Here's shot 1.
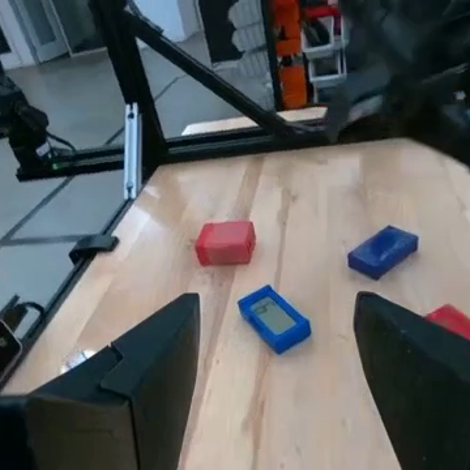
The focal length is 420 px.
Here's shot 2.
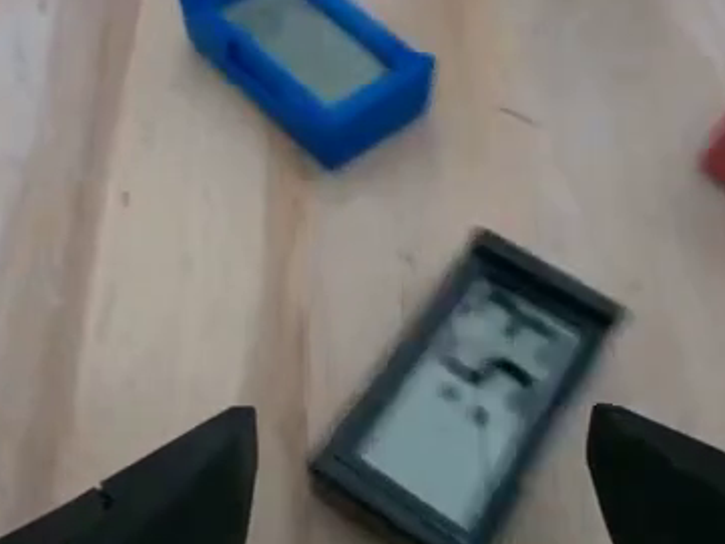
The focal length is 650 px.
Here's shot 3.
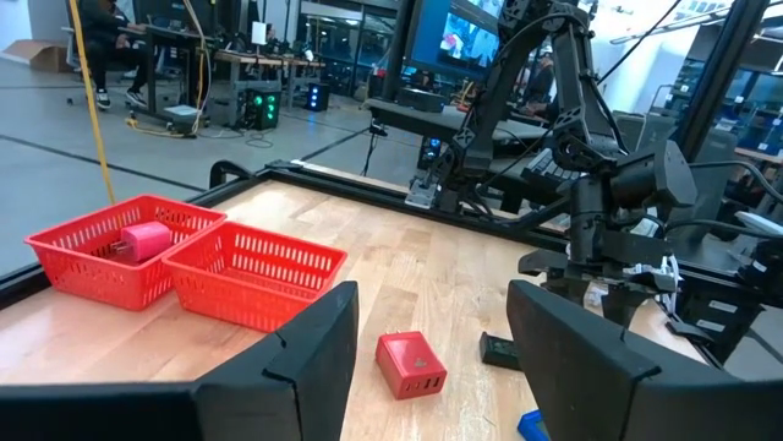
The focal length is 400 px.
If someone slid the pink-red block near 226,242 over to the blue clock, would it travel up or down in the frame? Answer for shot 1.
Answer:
down
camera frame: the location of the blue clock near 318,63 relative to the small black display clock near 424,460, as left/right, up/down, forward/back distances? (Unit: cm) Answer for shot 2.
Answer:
left by 2.2 cm, then up by 8.8 cm, then forward by 4.3 cm
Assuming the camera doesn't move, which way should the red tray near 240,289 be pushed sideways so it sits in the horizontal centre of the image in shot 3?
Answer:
right
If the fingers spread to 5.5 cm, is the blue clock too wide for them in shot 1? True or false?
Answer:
false
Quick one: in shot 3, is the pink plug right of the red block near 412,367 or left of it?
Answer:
left
